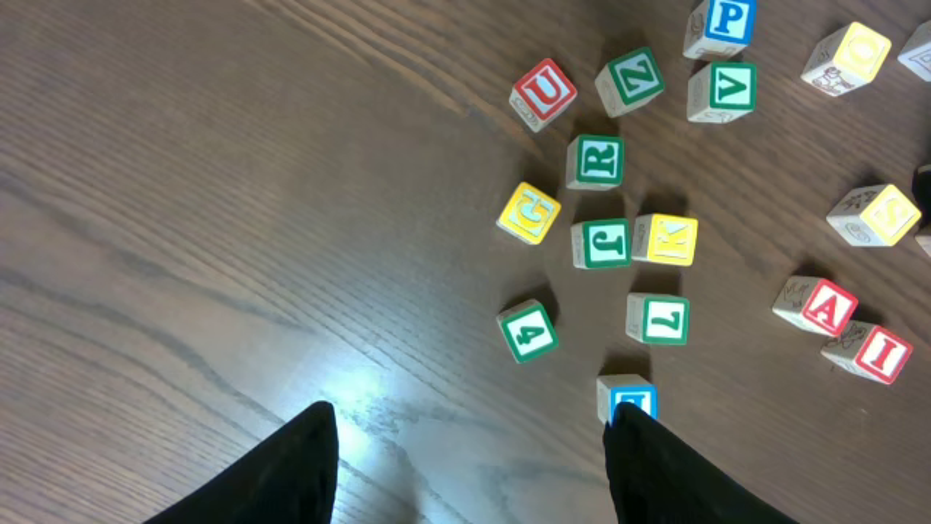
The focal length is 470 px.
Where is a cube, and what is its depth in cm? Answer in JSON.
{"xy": [870, 354], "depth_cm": 30.4}
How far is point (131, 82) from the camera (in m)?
0.322
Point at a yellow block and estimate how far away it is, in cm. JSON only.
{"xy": [864, 48], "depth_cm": 29.9}
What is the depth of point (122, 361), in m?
0.326
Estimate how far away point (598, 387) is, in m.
0.330
